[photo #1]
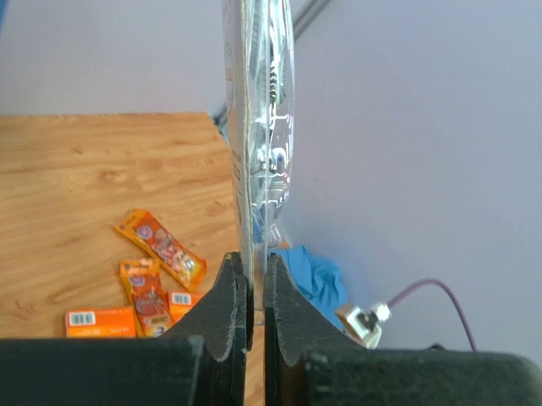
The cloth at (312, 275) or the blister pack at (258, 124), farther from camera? cloth
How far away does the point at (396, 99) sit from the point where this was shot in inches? 32.7
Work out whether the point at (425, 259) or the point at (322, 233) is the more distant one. point at (322, 233)
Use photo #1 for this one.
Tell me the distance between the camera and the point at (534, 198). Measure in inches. 28.3
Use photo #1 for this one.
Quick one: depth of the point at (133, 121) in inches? 34.6
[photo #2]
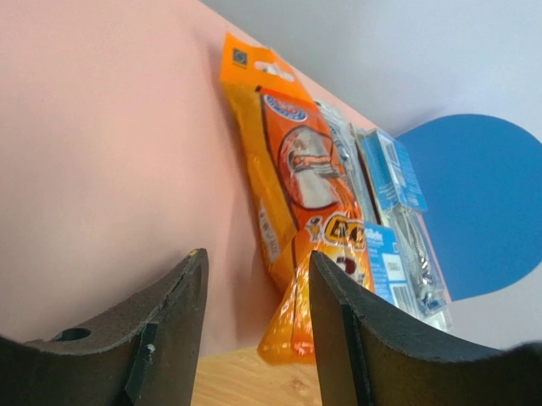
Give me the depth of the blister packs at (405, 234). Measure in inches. 13.7
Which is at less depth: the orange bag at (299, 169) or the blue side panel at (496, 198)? orange bag
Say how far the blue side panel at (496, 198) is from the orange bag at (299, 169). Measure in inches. 12.3
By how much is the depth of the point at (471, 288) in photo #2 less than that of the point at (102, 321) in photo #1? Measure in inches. 6.3
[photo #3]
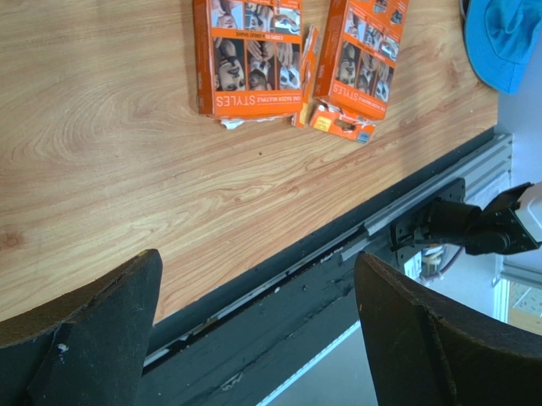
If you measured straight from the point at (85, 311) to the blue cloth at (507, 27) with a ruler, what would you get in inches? 28.4
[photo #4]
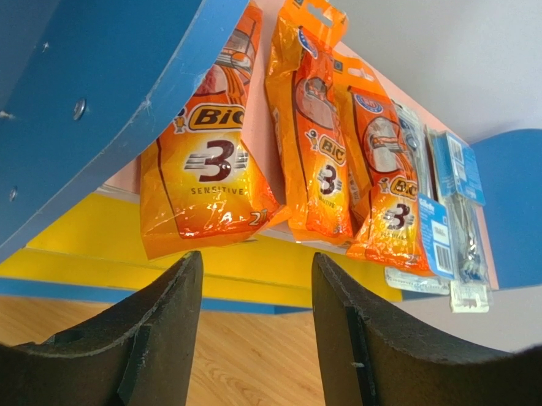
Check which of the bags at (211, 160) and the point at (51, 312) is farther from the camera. point at (51, 312)
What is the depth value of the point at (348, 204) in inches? 11.4
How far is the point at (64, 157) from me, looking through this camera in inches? 7.2
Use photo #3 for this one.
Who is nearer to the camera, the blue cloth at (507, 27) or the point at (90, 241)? point at (90, 241)
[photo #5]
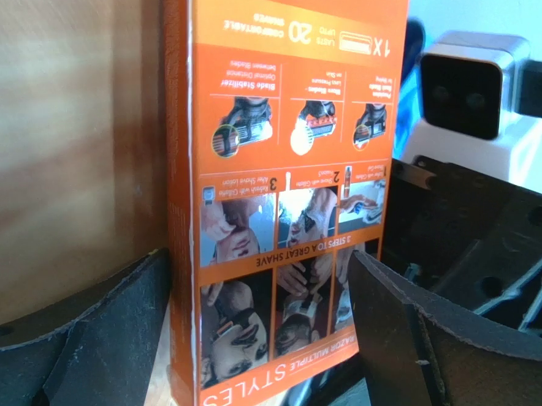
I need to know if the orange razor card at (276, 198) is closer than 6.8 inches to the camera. yes
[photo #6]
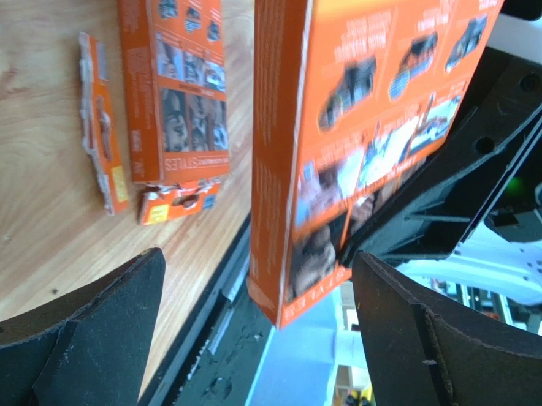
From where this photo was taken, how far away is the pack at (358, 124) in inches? 5.2
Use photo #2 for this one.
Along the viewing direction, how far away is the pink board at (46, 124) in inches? 5.2
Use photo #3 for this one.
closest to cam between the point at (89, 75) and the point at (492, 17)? point at (89, 75)
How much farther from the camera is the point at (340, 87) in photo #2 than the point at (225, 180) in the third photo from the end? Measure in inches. 10.6
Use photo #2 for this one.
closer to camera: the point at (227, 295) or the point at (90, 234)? point at (90, 234)
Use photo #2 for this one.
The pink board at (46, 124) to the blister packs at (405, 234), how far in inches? 11.6
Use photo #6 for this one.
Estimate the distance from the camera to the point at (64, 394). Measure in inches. 2.8
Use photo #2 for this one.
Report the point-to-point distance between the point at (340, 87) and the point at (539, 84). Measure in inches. 8.4
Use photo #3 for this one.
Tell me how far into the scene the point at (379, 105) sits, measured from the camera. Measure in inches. 17.7
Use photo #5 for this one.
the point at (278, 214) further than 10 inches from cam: no
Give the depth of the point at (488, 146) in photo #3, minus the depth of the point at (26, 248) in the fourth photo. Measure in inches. 18.6
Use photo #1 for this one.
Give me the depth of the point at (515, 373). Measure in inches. 1.3
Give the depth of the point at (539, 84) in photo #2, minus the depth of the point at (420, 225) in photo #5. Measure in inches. 9.4
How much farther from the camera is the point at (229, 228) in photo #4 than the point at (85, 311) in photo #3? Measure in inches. 3.5
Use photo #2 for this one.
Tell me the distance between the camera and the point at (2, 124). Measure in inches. 4.7
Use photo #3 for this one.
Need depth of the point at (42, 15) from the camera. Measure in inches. 9.8
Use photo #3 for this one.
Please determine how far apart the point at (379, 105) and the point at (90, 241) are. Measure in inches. 13.0
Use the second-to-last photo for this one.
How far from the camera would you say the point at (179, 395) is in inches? 5.7
